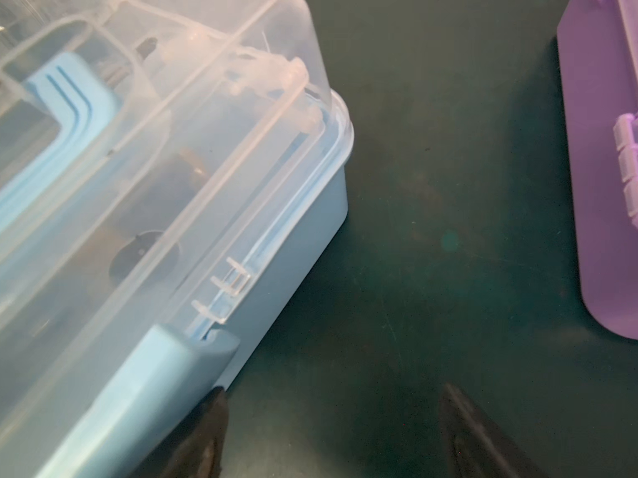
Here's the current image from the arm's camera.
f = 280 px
jaw tips to the purple toolbox at (634, 241) forward along the tool axis:
49 mm
shift to point the jaws at the purple toolbox at (634, 241):
136 mm to the right; 35 mm up
